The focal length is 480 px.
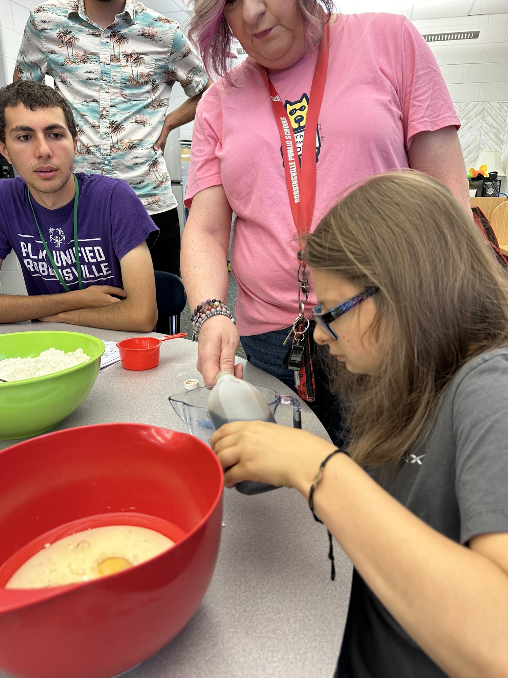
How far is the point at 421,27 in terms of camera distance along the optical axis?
19.3 ft

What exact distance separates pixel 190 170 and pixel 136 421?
2.08ft

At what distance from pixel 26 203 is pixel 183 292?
2.04 ft

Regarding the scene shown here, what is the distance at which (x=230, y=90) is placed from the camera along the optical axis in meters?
1.09

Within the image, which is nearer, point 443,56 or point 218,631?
point 218,631

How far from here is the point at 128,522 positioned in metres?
0.60

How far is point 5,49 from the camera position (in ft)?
10.8

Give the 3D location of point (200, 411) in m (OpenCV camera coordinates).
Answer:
(-0.08, 0.11, 0.71)

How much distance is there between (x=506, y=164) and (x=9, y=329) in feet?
20.6

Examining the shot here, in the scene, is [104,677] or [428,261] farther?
[428,261]

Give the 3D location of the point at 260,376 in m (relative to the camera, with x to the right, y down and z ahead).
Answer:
(0.01, 0.08, 1.08)

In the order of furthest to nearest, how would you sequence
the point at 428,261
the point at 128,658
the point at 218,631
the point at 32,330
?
the point at 32,330
the point at 428,261
the point at 218,631
the point at 128,658

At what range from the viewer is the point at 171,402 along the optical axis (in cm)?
76

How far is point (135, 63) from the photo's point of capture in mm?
2119

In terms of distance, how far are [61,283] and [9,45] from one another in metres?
2.66

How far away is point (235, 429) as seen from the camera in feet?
1.93

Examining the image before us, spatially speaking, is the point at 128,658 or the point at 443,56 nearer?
the point at 128,658

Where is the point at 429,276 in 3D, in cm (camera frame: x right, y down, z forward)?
(22, -8, 62)

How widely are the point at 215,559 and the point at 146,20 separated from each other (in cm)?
232

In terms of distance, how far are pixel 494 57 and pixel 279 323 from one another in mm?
6527

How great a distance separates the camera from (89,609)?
34cm

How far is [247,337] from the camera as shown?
117cm

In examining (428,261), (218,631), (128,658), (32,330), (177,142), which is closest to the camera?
(128,658)
